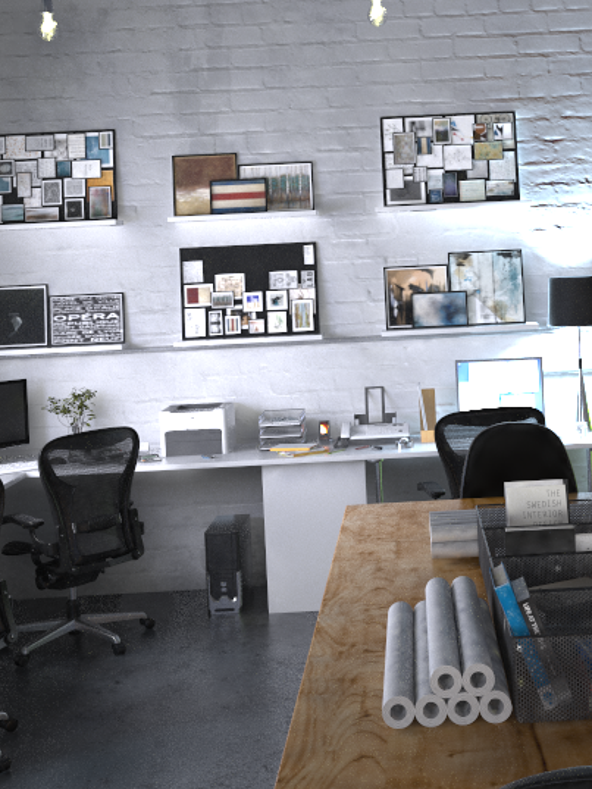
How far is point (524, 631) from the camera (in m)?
2.362
